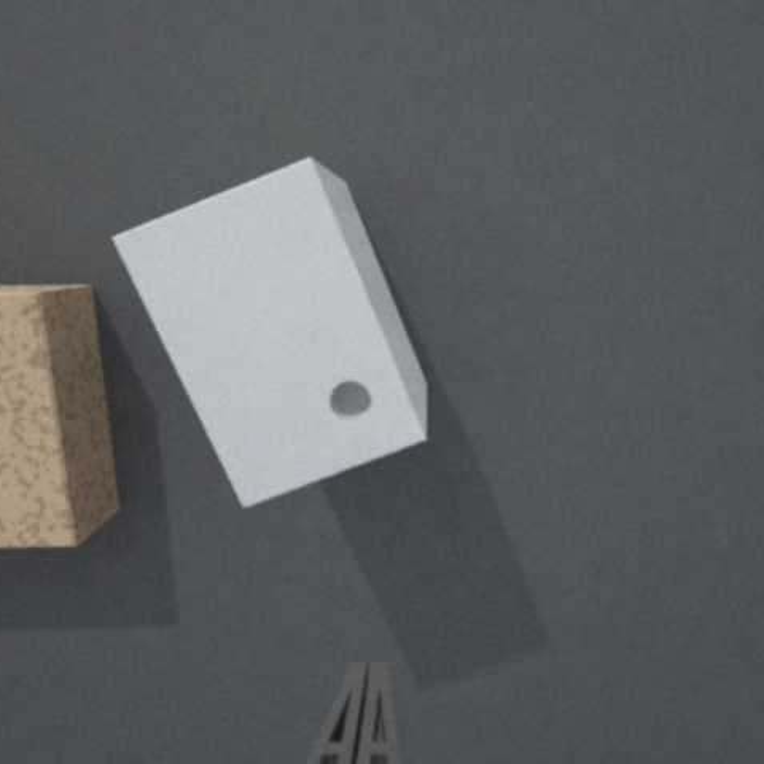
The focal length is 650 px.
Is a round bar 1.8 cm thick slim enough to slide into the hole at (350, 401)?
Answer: Nope.
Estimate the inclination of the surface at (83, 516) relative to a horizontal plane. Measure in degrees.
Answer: 90°.
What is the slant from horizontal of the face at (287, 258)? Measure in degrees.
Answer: 0°.
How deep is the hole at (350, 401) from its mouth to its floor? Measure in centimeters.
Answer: 0.6 cm.
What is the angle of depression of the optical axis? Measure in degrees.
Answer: 77°.
